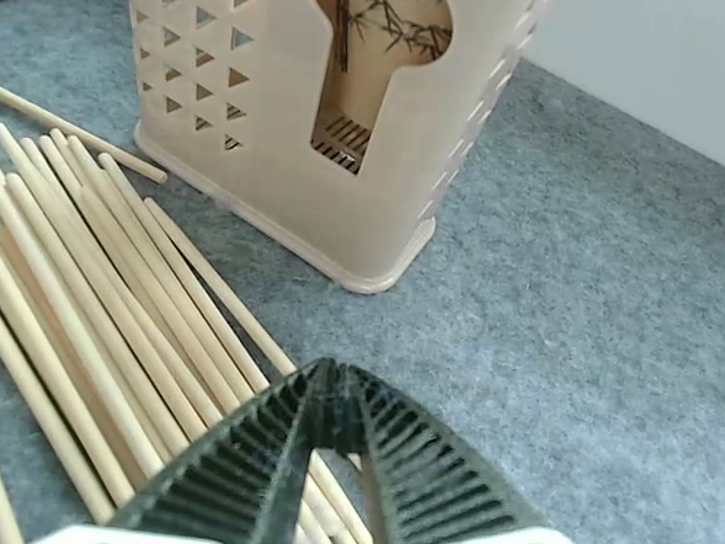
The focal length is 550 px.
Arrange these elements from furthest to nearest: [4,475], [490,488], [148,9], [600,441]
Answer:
[600,441] > [148,9] > [4,475] > [490,488]

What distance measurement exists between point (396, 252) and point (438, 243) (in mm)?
48

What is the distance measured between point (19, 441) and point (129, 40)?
227mm

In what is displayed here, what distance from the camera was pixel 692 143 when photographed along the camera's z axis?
16.00 inches

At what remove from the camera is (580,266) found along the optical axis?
291mm

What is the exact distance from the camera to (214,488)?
0.085 m

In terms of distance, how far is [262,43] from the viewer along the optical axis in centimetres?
18.6

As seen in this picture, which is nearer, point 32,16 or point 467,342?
point 467,342

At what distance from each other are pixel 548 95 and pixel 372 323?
256 millimetres

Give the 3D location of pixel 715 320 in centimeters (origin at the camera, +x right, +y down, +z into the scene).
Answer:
(18.8, 2.6, 29.3)

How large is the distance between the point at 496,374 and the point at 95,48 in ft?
0.862

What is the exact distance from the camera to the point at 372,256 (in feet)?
0.750

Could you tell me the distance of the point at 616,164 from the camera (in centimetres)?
36.3

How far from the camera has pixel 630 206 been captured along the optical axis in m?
0.339

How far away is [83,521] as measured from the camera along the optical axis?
0.535 ft

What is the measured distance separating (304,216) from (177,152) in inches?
2.68

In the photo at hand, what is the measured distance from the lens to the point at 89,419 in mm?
174

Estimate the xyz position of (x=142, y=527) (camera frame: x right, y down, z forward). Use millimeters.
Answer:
(-30, 34, 75)

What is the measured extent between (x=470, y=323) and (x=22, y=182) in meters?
0.192

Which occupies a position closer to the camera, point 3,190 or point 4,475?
point 4,475

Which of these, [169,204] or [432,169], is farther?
[169,204]

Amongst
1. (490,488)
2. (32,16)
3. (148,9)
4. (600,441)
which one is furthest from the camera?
(32,16)

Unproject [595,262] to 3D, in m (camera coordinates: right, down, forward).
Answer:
(0.125, -0.005, 0.296)
